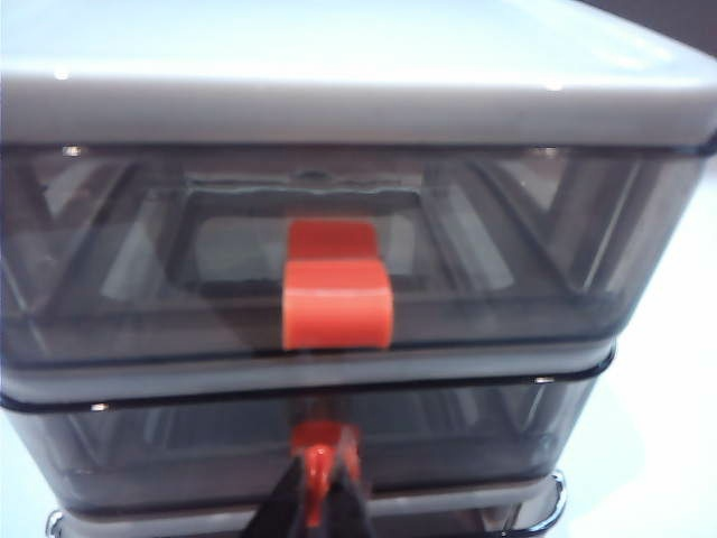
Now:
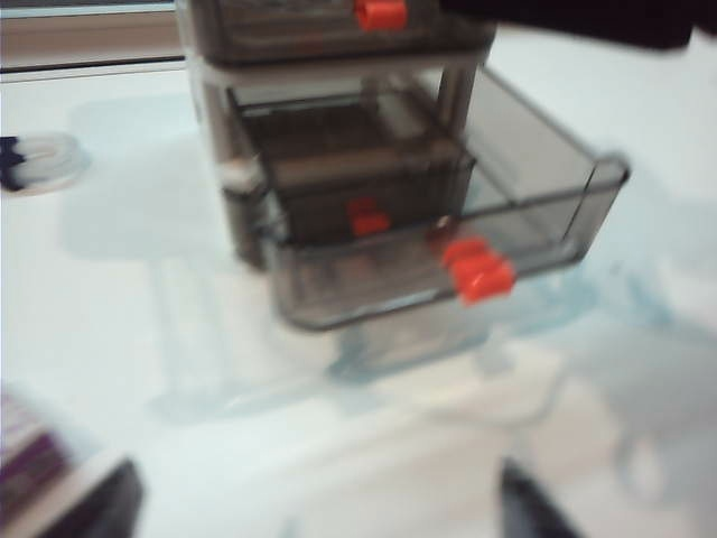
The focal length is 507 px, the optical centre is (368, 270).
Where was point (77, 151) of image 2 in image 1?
out of view
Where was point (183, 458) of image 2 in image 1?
out of view
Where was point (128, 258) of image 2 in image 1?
out of view
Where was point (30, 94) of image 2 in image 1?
out of view
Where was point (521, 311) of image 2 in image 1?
out of view
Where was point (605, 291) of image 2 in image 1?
out of view
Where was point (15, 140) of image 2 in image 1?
out of view
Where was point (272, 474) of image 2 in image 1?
out of view
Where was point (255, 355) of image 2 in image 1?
out of view
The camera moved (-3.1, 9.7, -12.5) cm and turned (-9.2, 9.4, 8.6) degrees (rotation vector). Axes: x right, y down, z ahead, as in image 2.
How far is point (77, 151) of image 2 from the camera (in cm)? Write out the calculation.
Match in image 1: out of view, so can't triangulate
Estimated depth ≈ 34.5 cm
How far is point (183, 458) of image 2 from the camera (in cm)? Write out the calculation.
Match in image 1: out of view, so can't triangulate
Estimated depth ≈ 19.8 cm
